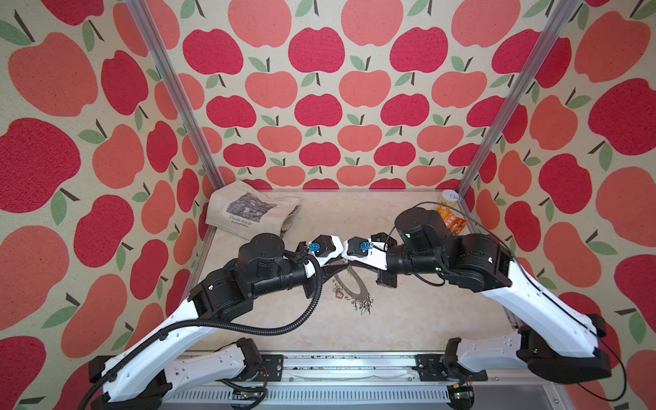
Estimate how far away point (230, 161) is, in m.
1.157
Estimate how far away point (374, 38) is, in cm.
81.2
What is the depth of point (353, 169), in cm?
118.7
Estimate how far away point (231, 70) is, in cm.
86.7
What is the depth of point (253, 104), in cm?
96.3
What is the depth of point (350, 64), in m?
0.865
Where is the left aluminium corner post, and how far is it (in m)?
(172, 80), 0.860 m
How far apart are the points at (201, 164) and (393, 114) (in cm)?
85.5
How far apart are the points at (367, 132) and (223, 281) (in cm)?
84.6
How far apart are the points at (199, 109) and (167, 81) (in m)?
0.132
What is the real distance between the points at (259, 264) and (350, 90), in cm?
77.9
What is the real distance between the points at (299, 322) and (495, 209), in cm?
98.0
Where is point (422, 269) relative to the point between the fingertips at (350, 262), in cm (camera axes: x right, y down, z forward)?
11.7, -1.2, -12.5
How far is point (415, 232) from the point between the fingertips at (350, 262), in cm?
21.1
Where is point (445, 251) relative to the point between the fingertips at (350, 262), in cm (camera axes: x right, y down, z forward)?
13.7, -4.9, -16.9
